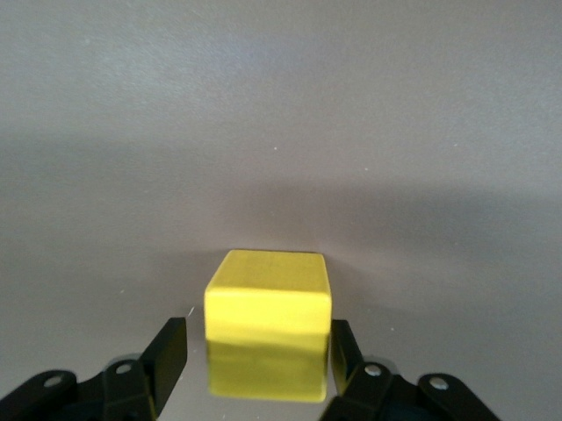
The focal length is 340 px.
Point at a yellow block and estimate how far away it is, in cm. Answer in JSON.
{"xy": [268, 298], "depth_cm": 12.8}
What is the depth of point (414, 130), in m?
0.161
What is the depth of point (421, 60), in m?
0.155
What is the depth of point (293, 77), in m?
0.158
